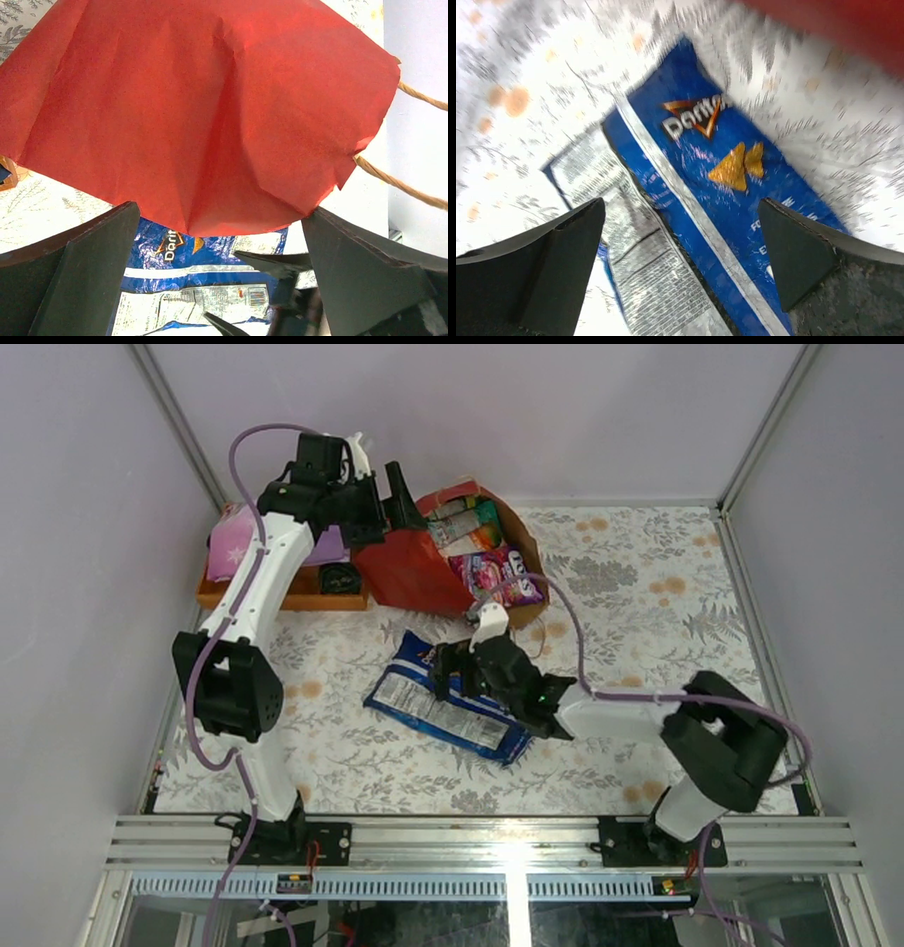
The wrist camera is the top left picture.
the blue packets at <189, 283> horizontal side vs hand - Left.
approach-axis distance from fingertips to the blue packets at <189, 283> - 47 mm.
